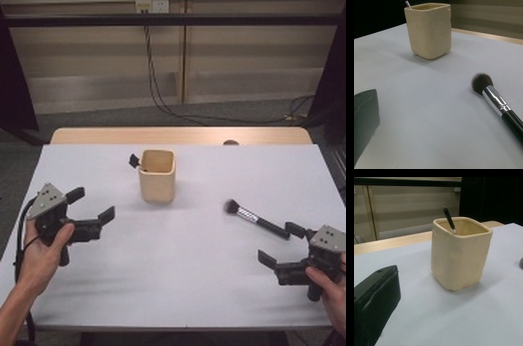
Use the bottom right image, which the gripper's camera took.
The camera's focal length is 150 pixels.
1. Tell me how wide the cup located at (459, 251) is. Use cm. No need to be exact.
About 10 cm.
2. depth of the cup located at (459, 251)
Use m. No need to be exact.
About 0.22 m.
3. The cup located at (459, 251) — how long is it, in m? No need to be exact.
About 0.14 m.
